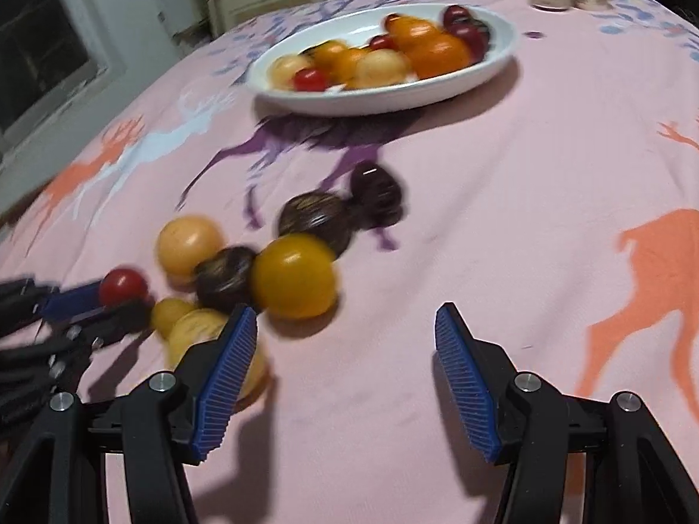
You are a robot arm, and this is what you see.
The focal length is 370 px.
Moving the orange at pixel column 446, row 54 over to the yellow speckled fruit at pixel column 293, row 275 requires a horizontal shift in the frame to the left.
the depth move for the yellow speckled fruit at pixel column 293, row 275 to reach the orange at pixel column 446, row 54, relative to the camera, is farther
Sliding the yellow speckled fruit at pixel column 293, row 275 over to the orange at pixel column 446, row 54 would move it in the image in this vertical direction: up.
